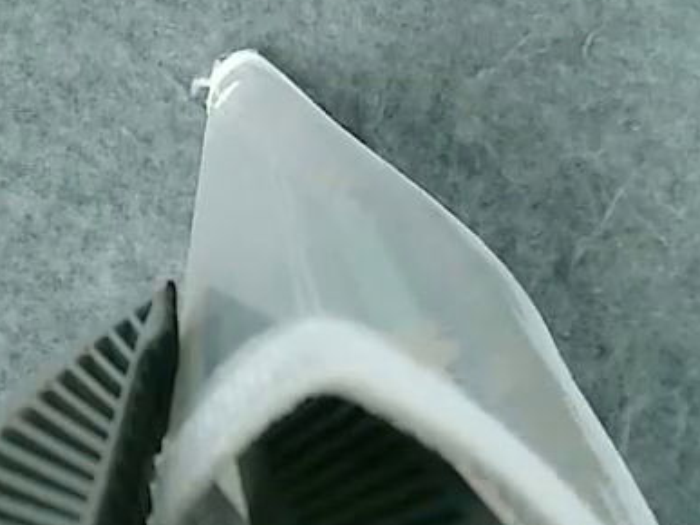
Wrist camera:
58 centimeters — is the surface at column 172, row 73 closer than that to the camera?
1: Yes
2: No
1: Yes
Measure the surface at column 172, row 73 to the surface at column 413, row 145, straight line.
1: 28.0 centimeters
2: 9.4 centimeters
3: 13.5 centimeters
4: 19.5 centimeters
2: 9.4 centimeters
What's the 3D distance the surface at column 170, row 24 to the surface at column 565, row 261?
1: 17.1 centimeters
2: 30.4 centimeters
1: 17.1 centimeters
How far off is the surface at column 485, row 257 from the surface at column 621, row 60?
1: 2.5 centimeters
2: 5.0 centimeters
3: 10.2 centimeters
3: 10.2 centimeters
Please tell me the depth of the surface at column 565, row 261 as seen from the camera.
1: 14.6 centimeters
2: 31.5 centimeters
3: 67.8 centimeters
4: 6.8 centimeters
2: 31.5 centimeters
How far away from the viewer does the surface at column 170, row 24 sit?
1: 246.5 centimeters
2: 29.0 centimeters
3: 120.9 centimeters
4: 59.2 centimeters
2: 29.0 centimeters
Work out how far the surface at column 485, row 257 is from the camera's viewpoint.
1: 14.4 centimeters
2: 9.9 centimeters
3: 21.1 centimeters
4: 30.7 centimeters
4: 30.7 centimeters
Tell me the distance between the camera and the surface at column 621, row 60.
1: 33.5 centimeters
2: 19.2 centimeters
1: 33.5 centimeters
